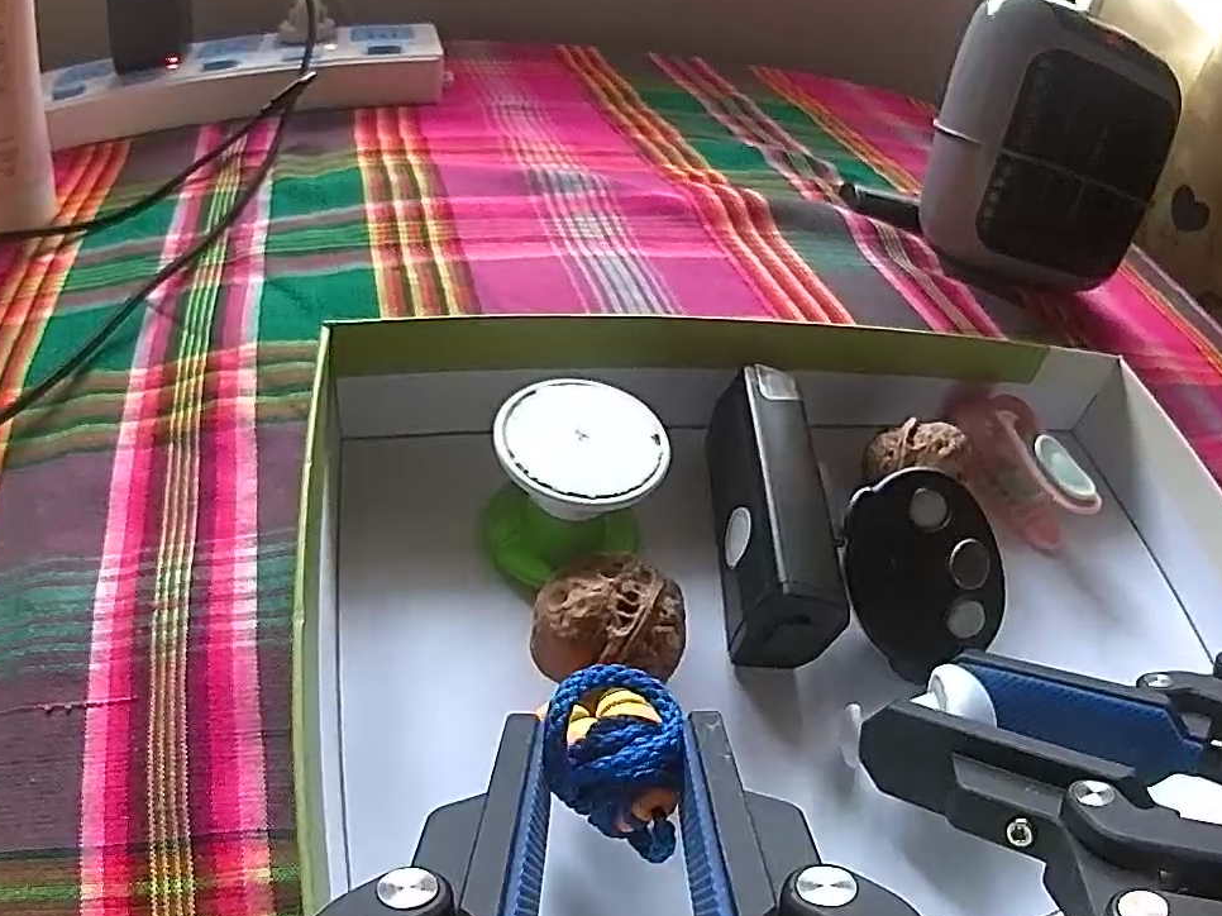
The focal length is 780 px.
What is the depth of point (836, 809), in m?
0.14
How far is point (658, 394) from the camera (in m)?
0.19
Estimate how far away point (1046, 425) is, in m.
0.23
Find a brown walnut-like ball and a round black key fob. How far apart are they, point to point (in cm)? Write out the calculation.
Brown walnut-like ball: pixel (607, 612), depth ≈ 13.4 cm
Round black key fob: pixel (924, 566), depth ≈ 15.8 cm
Difference across the image ≈ 6.8 cm
Depth difference = 15.8 - 13.4 = 2.4 cm
Straight-line distance = sqrt(difference across the image^2 + depth difference^2) = sqrt(6.8^2 + 2.4^2) = 7.2 cm
